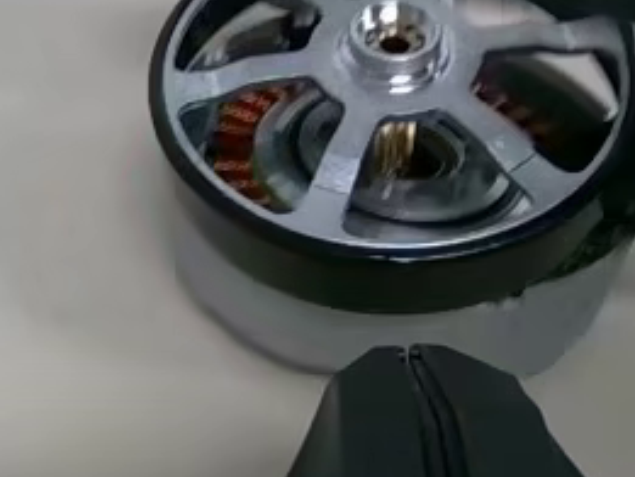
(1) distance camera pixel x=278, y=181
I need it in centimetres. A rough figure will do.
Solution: About 16 centimetres.
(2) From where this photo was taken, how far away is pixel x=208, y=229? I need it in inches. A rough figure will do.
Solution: The camera is 6 inches from pixel x=208, y=229.
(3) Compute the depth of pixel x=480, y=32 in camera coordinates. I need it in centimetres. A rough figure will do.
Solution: Depth: 17 centimetres.
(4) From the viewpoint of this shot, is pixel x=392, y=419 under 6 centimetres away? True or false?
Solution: False.
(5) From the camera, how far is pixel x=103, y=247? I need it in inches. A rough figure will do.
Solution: 8 inches.
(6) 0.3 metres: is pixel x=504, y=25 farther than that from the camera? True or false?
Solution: False.
